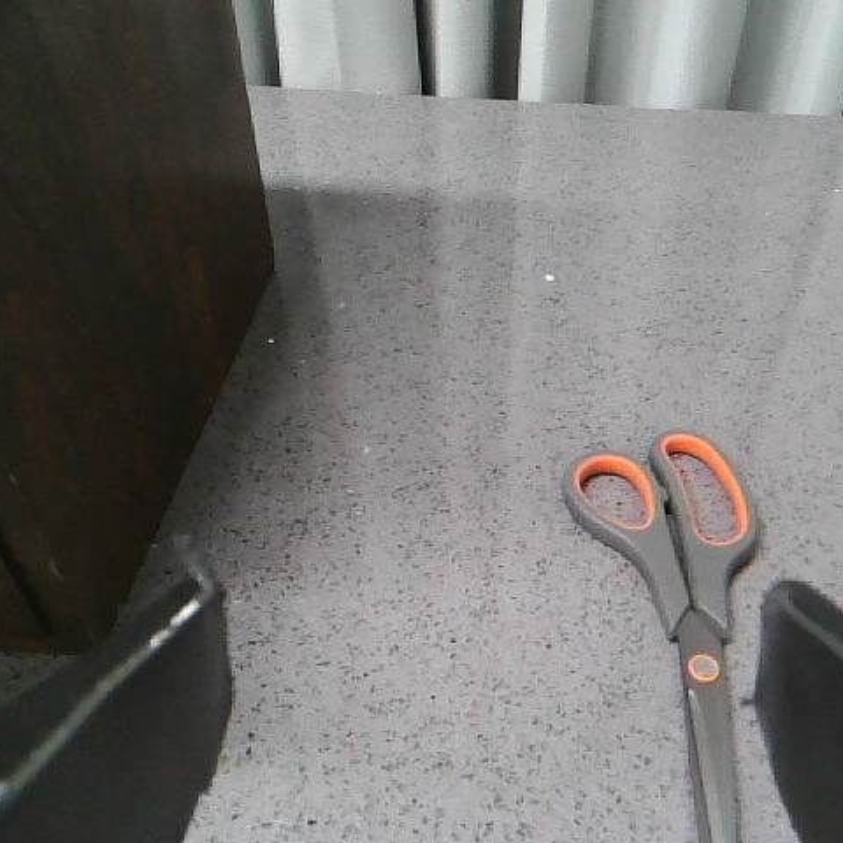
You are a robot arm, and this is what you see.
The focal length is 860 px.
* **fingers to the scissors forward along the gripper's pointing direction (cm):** 18.2
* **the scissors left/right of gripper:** right
